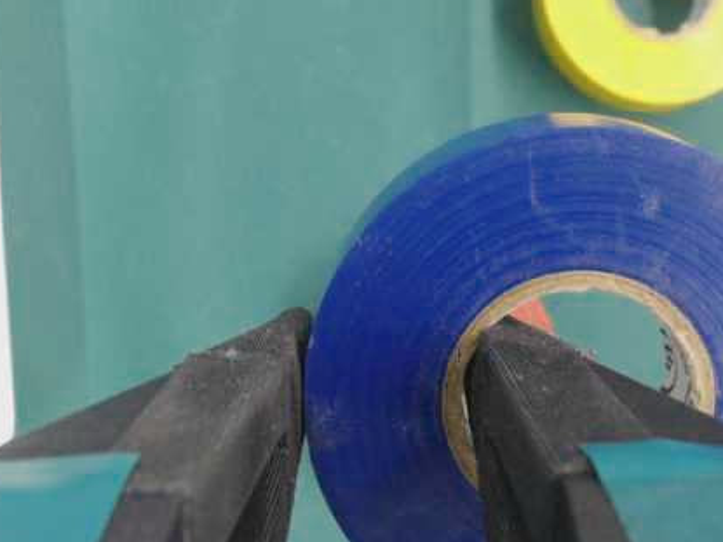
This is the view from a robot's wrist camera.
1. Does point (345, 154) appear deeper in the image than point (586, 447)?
Yep
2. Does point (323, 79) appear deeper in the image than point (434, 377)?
Yep
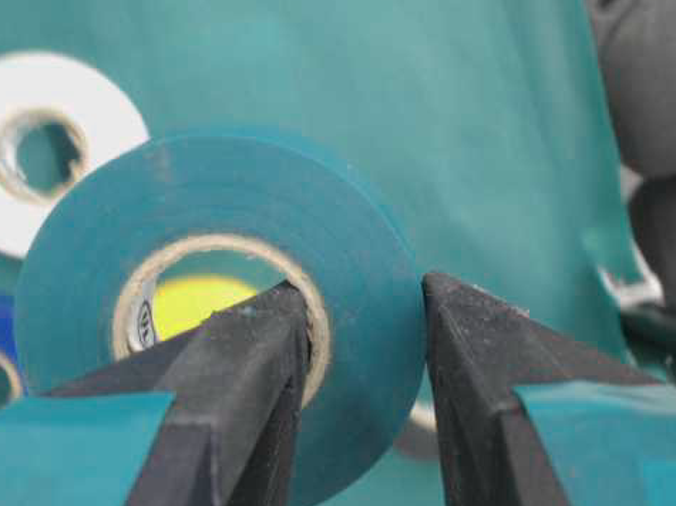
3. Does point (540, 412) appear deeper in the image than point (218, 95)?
Nope
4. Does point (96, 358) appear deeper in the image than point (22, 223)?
Nope
